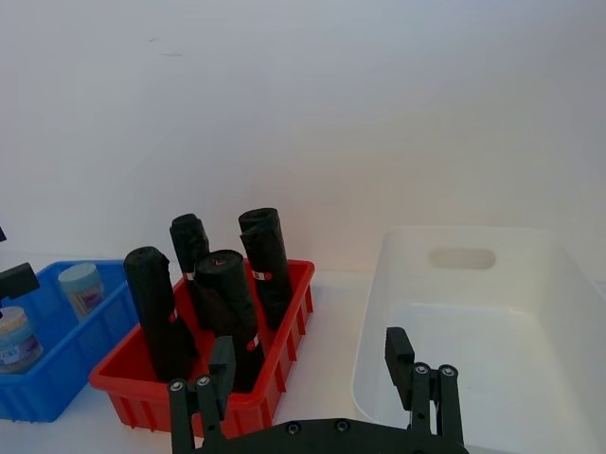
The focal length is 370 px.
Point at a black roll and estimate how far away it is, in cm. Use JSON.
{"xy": [259, 224], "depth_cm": 42.5}
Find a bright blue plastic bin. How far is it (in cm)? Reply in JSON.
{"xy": [36, 396], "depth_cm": 37.7}
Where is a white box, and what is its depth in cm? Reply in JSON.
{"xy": [495, 303], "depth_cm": 47.2}
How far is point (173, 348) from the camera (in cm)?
40.3
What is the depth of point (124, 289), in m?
0.51
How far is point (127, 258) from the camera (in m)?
0.37
